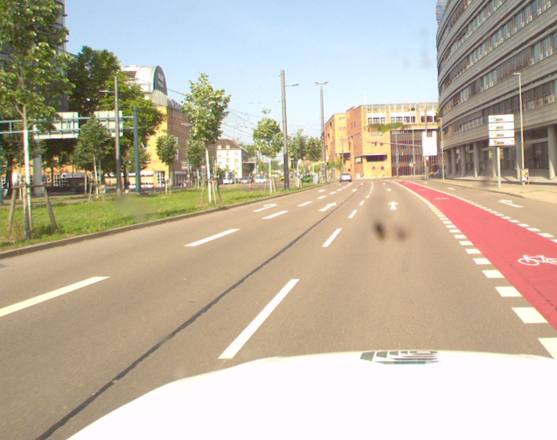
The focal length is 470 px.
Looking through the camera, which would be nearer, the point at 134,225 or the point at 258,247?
the point at 258,247

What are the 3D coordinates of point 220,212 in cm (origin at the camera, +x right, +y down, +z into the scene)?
(-201, -32, 1928)

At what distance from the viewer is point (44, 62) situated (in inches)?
491

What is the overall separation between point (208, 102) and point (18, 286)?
54.2ft

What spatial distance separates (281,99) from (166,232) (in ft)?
88.9

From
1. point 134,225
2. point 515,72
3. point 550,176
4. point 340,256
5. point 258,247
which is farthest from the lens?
point 515,72

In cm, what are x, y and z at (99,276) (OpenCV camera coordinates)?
(-252, 79, 804)

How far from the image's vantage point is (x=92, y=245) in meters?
11.4

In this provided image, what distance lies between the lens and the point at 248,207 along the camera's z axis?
2161 centimetres

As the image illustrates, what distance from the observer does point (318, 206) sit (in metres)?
20.9

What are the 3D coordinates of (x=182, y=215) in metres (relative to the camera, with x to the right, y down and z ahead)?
(-3.08, -0.21, 17.61)

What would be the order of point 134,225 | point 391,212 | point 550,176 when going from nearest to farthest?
point 134,225 < point 391,212 < point 550,176

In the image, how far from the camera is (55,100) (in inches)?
503

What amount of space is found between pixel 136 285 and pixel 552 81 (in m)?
31.2

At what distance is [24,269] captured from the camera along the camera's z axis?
895 centimetres

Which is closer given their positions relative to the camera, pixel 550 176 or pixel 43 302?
pixel 43 302

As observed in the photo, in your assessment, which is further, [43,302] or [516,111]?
[516,111]

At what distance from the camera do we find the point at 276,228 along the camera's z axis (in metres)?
13.4

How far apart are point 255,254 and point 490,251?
14.2 ft

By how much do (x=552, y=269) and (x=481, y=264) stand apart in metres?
1.12

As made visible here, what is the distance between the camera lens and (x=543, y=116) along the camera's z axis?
30038mm

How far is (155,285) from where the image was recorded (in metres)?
7.15

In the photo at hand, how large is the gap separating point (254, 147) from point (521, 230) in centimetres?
2559
